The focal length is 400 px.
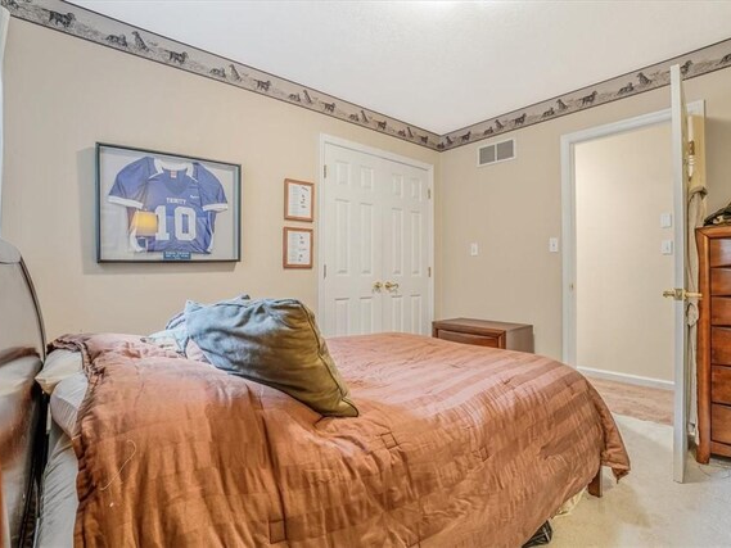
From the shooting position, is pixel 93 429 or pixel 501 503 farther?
pixel 501 503

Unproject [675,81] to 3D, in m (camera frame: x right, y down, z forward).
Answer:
(1.48, -0.92, 1.88)

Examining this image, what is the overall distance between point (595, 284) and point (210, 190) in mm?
3872

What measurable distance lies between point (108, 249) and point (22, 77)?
0.94 meters

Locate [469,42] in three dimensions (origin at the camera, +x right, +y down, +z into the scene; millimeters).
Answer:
(646, -1433, 2454)

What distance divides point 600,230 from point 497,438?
3.68 metres

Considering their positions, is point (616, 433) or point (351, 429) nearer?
point (351, 429)

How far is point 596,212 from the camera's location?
419cm

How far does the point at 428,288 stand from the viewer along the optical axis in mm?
4073

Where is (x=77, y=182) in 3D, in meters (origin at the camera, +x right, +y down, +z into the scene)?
(-1.58, -0.50, 2.21)

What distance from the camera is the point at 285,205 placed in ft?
9.94

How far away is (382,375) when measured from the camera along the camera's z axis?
1.57m

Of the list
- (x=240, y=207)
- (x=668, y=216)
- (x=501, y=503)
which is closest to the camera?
(x=501, y=503)

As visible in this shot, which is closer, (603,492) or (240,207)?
(603,492)

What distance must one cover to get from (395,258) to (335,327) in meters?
0.92

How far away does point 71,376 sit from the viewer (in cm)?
104

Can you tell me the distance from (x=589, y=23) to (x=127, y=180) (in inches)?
110

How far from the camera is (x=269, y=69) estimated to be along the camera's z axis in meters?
2.86

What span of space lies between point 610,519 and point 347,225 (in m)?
2.57

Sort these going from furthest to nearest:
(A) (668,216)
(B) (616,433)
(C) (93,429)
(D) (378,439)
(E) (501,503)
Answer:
(A) (668,216)
(B) (616,433)
(E) (501,503)
(D) (378,439)
(C) (93,429)

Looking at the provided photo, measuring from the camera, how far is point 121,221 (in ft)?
7.57

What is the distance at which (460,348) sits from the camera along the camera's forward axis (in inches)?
81.6

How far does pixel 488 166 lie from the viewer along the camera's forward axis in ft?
12.4
